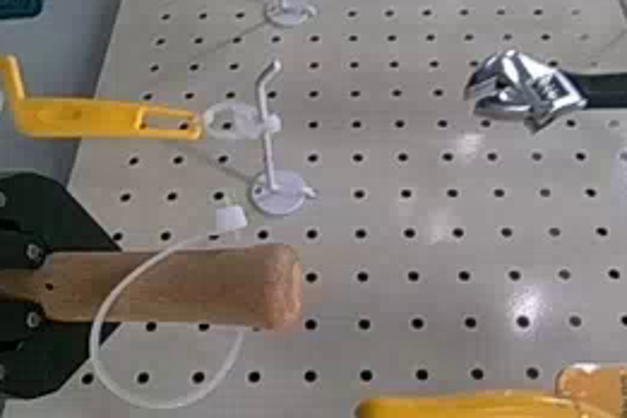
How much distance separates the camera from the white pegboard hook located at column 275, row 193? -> 31.8 cm.
